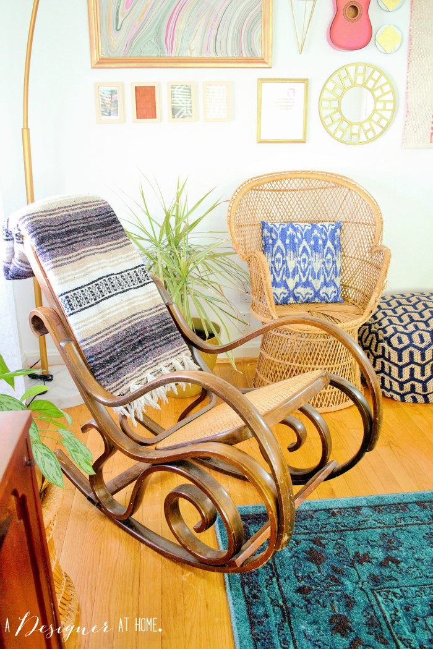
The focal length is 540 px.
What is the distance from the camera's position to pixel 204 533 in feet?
5.88

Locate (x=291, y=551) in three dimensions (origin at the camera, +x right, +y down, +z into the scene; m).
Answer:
(0.24, 0.71, 1.68)

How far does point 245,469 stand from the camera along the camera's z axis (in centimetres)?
128

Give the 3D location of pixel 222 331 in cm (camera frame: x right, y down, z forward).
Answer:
(4, 4, 309)

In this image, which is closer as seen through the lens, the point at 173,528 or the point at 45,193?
the point at 173,528

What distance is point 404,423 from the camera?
7.96 ft

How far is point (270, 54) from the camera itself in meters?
2.68

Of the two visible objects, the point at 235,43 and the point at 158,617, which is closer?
the point at 158,617

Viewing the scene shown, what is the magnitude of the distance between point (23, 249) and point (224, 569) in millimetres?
1127

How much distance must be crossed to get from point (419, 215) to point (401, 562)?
2008 mm

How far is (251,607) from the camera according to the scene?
1487mm

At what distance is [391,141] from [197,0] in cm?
122

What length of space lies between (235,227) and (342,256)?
59cm

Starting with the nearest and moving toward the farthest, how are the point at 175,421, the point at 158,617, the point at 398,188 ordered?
1. the point at 158,617
2. the point at 175,421
3. the point at 398,188

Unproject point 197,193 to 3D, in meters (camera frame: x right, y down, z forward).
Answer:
(-0.10, -0.71, 2.89)

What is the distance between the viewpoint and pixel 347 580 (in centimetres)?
157

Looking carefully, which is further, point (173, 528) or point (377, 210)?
point (377, 210)

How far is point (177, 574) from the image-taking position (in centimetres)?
161

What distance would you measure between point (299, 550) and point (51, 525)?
80cm

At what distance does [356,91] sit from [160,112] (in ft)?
3.36

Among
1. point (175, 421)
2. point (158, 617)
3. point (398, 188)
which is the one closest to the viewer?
point (158, 617)

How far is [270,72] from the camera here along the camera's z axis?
8.98 feet

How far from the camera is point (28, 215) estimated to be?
1.67m
